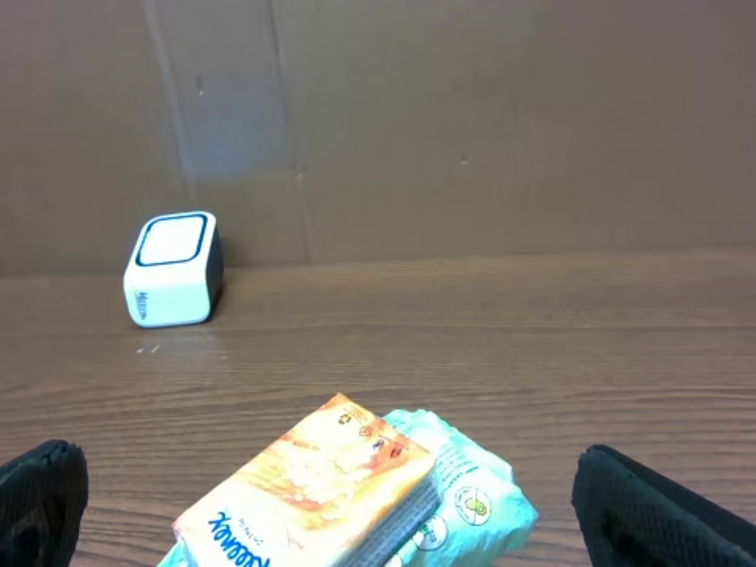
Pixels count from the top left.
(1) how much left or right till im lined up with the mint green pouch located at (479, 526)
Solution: Right by 1.9 in.
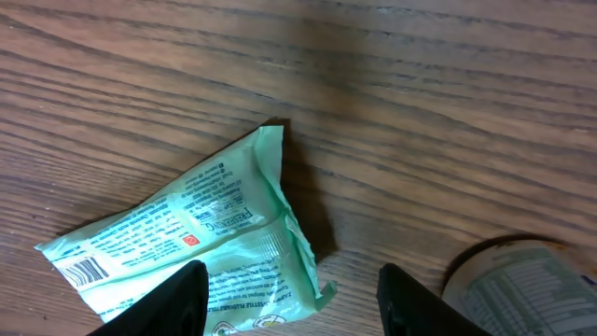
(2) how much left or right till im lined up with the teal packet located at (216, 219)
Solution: Left by 1.2 in.
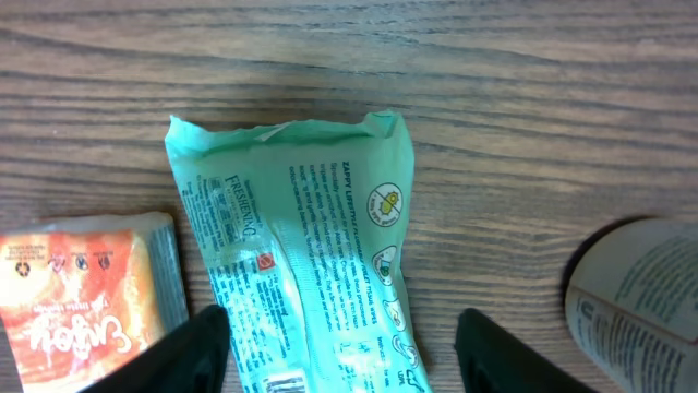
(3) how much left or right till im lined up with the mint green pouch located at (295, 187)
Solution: Left by 0.6 in.
